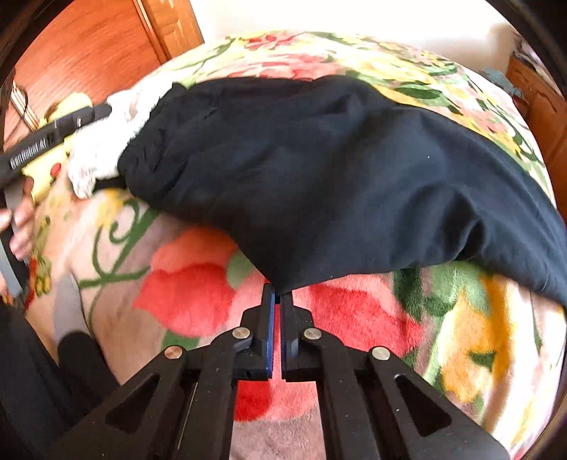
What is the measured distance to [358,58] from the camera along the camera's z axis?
1.395ft

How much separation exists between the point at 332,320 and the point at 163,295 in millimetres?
176

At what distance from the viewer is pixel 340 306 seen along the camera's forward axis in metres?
0.177

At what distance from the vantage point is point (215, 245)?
0.228m

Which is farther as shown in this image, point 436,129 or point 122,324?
point 122,324

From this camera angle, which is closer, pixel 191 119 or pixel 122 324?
pixel 122 324

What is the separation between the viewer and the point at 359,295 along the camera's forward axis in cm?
17.8

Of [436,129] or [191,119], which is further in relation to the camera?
[191,119]

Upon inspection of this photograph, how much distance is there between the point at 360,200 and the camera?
0.146 m

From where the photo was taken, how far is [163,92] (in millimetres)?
334

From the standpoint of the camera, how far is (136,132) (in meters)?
0.324

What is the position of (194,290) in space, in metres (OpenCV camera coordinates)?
(-0.084, 0.054, 0.208)

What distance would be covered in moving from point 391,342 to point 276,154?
20.2 centimetres

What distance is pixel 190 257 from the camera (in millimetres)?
227

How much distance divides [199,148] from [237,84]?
0.547 feet

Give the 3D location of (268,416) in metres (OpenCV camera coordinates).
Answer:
(-0.008, 0.157, 0.144)

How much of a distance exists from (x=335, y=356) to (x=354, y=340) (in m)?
0.119
